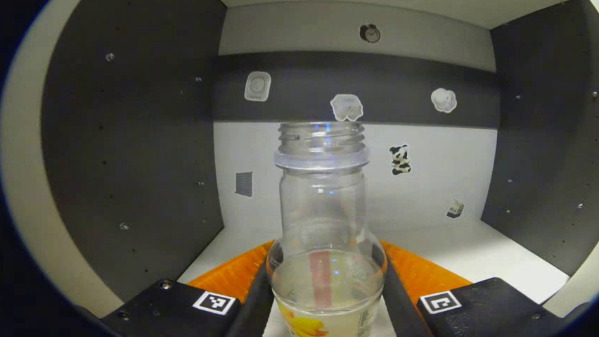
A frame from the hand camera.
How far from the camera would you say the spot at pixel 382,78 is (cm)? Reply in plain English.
The depth is 28.4cm.
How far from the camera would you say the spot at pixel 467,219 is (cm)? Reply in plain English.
The depth is 32.6cm.
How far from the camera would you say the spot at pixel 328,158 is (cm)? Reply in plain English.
The depth is 8.9cm.
